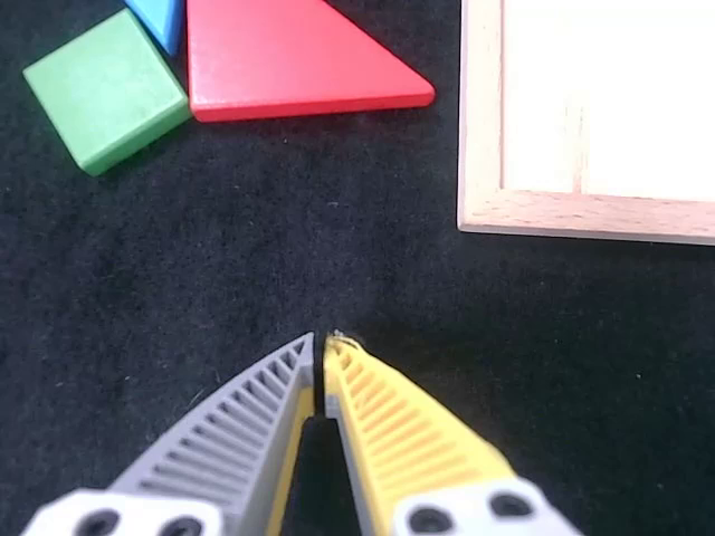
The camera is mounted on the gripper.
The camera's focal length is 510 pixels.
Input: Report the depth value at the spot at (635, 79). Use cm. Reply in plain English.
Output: The camera sees the spot at (635, 79) at a depth of 14.4 centimetres.
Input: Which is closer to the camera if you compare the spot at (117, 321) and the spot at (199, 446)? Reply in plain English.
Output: In this photo, of the spot at (117, 321) and the spot at (199, 446), the one closer to the camera is the spot at (199, 446).
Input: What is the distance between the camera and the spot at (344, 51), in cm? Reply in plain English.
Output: The distance between the lens and the spot at (344, 51) is 14.1 centimetres.
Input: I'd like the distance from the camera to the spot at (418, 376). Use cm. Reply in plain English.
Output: As far as I can tell, the spot at (418, 376) is 13.8 centimetres from the camera.
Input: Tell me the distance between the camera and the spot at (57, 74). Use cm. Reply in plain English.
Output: The camera sees the spot at (57, 74) at a depth of 14.2 centimetres.
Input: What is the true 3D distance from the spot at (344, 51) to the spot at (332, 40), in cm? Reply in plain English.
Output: The Euclidean distance from the spot at (344, 51) to the spot at (332, 40) measures 0.5 centimetres.
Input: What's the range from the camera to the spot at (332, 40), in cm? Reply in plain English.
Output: The spot at (332, 40) appears at a camera distance of 14.1 centimetres.
